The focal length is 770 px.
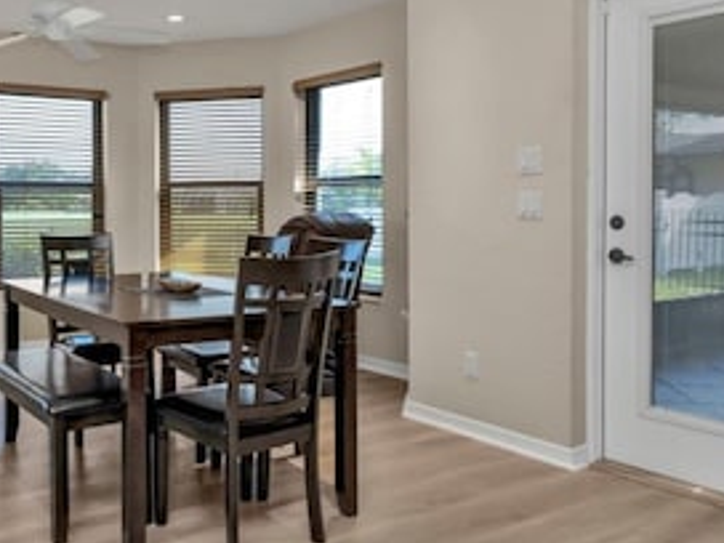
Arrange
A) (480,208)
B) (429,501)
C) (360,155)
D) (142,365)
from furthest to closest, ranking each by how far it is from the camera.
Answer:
1. (360,155)
2. (480,208)
3. (429,501)
4. (142,365)

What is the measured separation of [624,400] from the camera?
12.6 ft

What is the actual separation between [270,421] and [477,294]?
1755mm

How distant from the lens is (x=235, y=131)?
6326 mm

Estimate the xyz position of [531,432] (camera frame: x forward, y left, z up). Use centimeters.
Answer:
(396, -76, -75)

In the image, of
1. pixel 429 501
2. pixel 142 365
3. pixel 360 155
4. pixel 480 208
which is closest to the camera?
pixel 142 365

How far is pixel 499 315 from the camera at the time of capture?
4.08 m

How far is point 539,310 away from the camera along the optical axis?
12.8 feet

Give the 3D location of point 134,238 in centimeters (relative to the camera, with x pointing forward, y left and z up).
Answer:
(637, 197, 29)

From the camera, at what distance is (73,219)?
6.12 m

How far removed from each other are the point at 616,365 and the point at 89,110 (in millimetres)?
4497

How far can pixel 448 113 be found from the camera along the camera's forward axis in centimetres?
427

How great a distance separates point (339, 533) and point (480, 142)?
84.2 inches

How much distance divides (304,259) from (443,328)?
1.92 meters

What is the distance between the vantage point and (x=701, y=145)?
349 cm

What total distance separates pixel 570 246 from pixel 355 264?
3.18ft

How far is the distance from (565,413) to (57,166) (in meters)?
4.34

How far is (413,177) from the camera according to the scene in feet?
14.7

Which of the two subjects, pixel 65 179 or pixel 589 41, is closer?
pixel 589 41

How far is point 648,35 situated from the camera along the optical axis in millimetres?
3587

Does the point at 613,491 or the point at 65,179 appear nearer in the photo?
the point at 613,491

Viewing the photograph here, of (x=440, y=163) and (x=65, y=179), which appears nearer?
(x=440, y=163)

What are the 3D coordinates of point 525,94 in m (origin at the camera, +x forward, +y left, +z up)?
(3.87, -0.75, 0.86)
